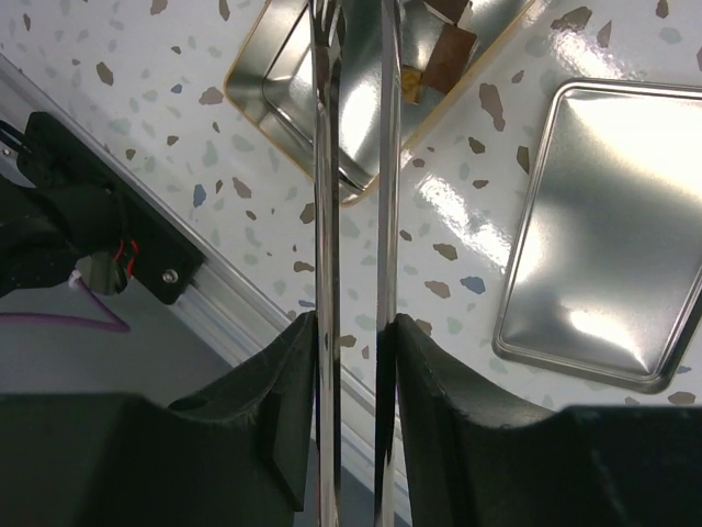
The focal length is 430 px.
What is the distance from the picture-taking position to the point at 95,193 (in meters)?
0.360

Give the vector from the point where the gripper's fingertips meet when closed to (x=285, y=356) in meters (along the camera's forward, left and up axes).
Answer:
(-0.049, 0.016, -0.002)

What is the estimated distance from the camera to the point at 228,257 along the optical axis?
0.379 metres

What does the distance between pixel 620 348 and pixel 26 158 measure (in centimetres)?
52.3

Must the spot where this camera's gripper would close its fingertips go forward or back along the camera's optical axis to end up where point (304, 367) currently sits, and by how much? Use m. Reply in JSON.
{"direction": "back", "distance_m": 0.042}

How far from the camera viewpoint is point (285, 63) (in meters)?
0.297

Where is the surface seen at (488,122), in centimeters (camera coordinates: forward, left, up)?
(27.4, -8.2, 9.4)

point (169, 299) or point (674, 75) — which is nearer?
point (674, 75)

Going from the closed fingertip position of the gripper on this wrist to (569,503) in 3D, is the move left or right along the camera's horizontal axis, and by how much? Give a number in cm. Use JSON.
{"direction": "right", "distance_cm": 1.8}

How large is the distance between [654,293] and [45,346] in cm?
61.6

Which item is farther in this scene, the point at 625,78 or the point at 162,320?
the point at 162,320

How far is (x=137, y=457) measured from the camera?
3.5cm

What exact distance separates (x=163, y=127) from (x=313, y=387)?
0.308 metres

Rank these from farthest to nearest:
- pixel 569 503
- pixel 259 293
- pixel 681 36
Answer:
pixel 259 293 → pixel 681 36 → pixel 569 503

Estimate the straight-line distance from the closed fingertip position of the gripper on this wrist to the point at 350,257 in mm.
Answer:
194

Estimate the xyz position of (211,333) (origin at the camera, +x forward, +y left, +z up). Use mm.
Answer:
(414, 143, -60)

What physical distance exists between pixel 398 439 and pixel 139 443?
38.3 cm

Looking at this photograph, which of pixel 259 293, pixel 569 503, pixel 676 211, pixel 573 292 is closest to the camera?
pixel 569 503

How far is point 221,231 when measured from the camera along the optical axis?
0.371 m

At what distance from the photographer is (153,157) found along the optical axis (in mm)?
366

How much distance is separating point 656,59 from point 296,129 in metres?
0.224

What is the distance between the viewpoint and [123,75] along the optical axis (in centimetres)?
34.5

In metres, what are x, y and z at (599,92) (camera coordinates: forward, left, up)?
(0.249, -0.140, 0.103)

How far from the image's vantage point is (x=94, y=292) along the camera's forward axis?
0.440m

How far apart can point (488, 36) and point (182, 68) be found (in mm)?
225

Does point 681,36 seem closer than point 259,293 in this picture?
Yes

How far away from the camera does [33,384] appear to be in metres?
0.546
